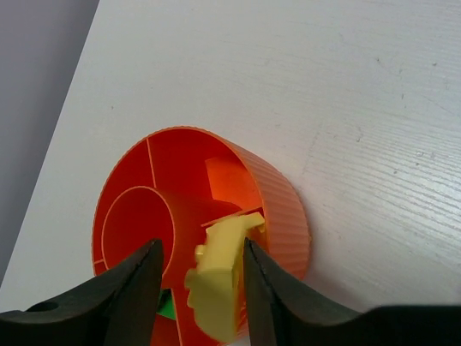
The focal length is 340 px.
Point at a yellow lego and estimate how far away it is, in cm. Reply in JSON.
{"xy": [215, 280], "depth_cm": 15.9}
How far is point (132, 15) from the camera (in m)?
0.406
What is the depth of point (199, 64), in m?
0.339
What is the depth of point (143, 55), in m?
0.387
